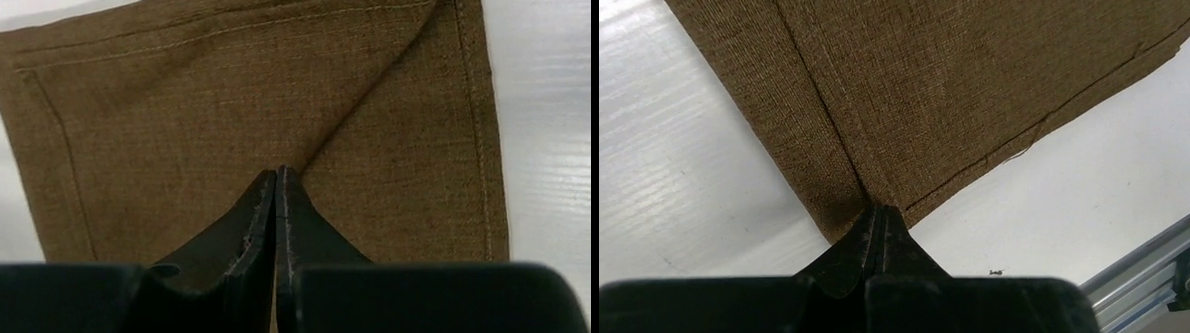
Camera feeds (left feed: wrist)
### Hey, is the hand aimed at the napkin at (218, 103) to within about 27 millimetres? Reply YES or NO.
NO

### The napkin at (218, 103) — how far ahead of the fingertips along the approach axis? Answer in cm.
Roughly 6.4 centimetres ahead of the tips.

